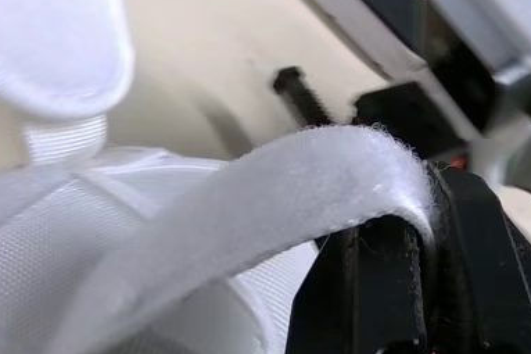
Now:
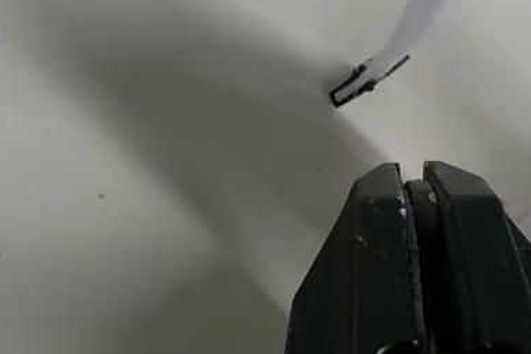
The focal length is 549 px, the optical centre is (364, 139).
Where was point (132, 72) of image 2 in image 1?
out of view
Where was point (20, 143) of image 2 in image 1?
out of view
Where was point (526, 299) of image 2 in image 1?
on the gripper
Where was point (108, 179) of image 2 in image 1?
out of view
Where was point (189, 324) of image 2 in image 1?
out of view
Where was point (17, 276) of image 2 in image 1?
out of view
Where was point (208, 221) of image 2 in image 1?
out of view
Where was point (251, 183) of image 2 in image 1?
out of view
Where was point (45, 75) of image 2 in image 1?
out of view
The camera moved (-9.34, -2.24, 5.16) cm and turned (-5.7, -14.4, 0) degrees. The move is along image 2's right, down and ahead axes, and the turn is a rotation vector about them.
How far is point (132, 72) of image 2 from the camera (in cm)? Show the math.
Same point in image 1: out of view, so can't triangulate
Depth by eye ≈ 12.9 cm
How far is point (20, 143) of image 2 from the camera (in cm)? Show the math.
Same point in image 1: out of view, so can't triangulate
Depth by eye ≈ 10.8 cm
